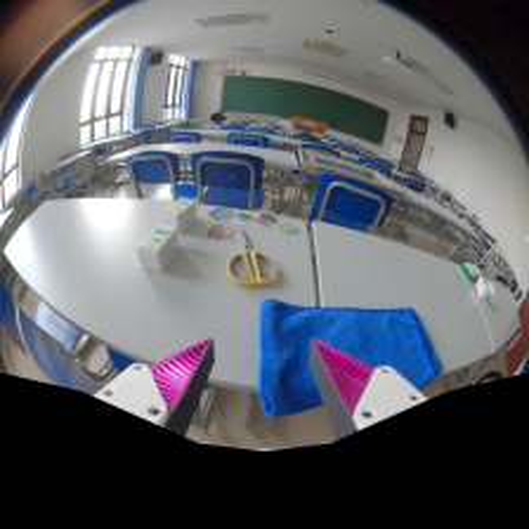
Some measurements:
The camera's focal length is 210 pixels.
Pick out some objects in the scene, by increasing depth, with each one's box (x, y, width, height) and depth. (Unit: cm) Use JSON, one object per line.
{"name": "blue towel", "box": [260, 300, 182, 118], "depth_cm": 25.2}
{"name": "small white box", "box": [137, 224, 42, 48], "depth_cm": 29.4}
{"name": "yellow scissors", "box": [227, 229, 52, 57], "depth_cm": 36.4}
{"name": "small white box", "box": [163, 201, 33, 30], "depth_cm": 38.1}
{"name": "colorful sticker", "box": [276, 222, 24, 14], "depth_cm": 46.7}
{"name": "colorful sticker", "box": [210, 208, 24, 12], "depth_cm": 47.6}
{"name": "blue chair", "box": [309, 172, 85, 59], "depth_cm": 91.1}
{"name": "blue chair", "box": [128, 151, 70, 47], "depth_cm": 93.8}
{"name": "blue chair", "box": [191, 151, 73, 59], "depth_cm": 99.8}
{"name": "blue chair", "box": [168, 132, 33, 12], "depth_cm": 157.2}
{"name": "blue chair", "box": [401, 177, 24, 17], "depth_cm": 165.5}
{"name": "blue chair", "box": [357, 158, 35, 19], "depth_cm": 166.5}
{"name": "blue chair", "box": [227, 132, 42, 17], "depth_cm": 167.8}
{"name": "green chalkboard", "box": [222, 76, 168, 68], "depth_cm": 482.5}

